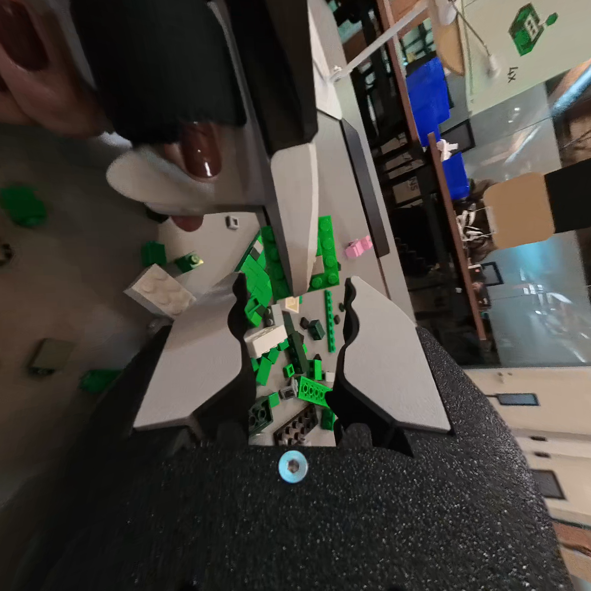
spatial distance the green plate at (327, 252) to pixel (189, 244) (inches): 3.2
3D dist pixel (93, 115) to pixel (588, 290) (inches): 168.1
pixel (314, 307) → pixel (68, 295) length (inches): 7.0
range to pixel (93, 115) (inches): 3.1
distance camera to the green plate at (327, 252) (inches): 4.4
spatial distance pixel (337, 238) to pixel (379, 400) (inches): 10.8
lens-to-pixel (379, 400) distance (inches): 2.6
